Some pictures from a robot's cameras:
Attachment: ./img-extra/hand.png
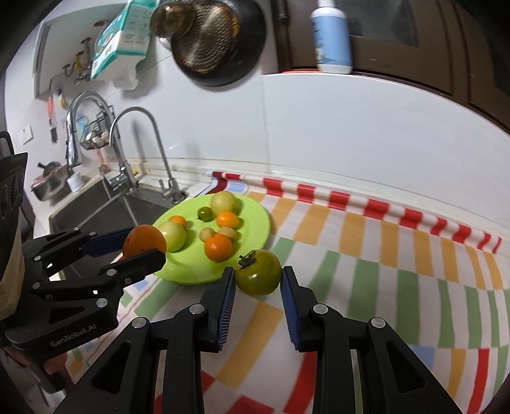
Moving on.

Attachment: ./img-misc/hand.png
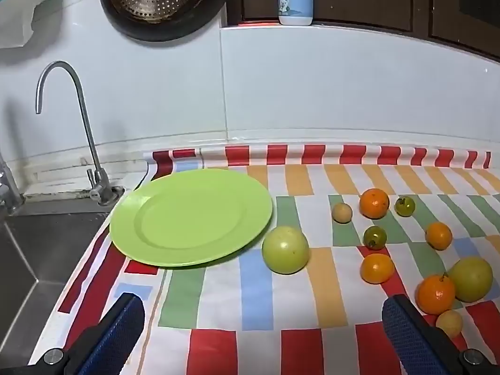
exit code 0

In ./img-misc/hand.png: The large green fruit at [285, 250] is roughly 5 cm across.
